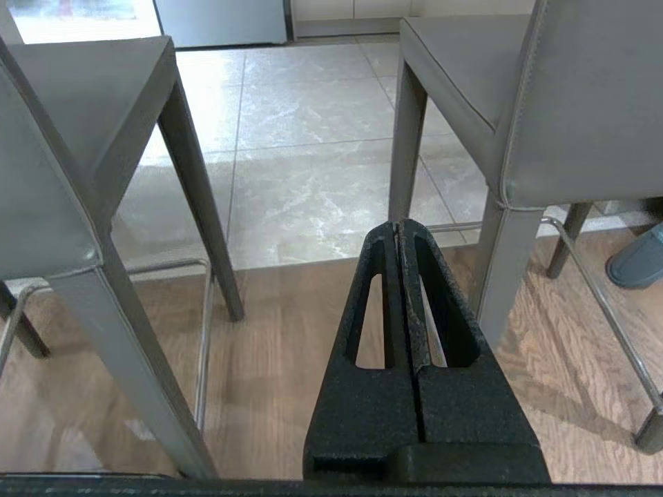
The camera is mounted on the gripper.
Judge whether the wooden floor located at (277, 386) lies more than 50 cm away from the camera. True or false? true
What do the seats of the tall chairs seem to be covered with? They seem to be covered in grey leather or a leather-like material.
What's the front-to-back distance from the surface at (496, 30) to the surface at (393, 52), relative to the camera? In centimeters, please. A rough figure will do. approx. 165 cm
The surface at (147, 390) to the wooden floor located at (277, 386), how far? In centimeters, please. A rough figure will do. approx. 45 cm
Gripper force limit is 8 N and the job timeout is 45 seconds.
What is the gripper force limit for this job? The gripper force limit is 8 N.
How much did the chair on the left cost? I can't tell what the chair cost from a photo.
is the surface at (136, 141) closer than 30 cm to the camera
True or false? false
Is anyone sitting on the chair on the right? No, the chair on the right is empty.
